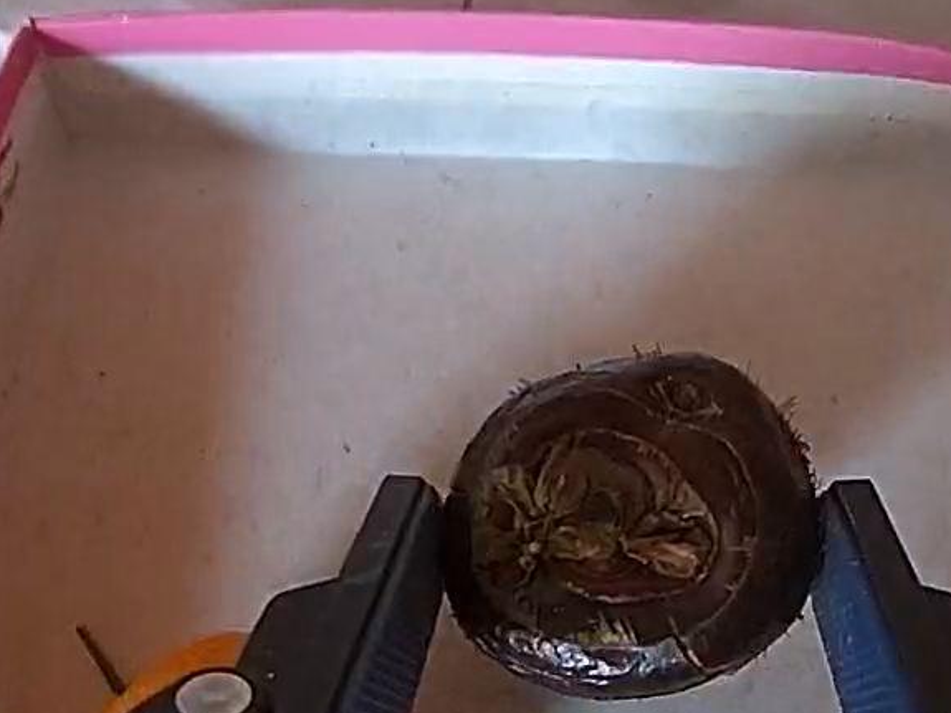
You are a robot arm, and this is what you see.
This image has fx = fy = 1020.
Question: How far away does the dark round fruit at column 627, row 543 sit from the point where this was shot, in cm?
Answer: Roughly 9.8 centimeters from the viewpoint.

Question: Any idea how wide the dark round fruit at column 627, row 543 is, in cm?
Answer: The dark round fruit at column 627, row 543: about 4.0 centimeters.

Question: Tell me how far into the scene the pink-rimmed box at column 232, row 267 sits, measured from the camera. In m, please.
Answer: The pink-rimmed box at column 232, row 267 sits about 0.158 meters away.

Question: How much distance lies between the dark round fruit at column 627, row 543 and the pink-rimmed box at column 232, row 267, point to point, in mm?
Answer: Around 92 millimeters.

